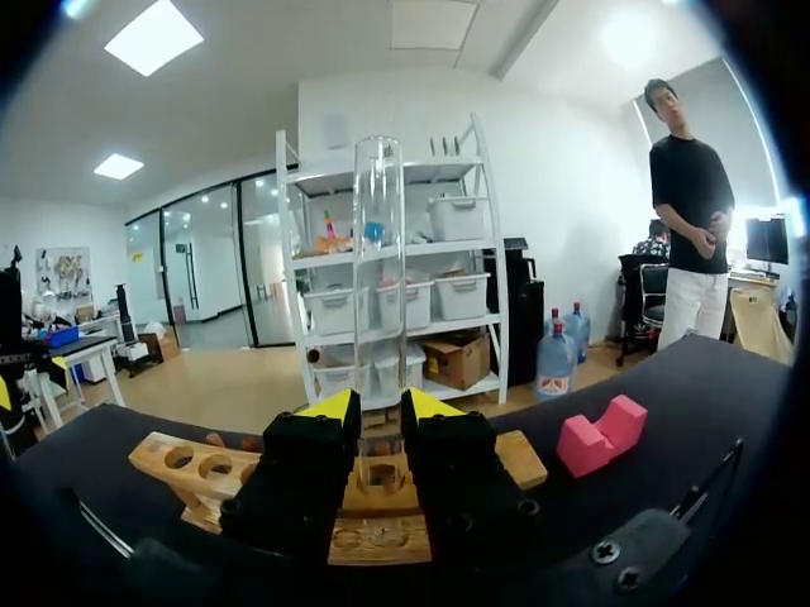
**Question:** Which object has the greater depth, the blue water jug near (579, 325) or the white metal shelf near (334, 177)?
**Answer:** The blue water jug

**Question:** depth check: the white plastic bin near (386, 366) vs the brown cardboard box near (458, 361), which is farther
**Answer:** The brown cardboard box

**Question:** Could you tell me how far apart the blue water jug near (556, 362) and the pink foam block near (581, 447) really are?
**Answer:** 143.5 cm

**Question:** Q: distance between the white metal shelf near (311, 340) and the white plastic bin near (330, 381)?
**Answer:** 26.4 cm

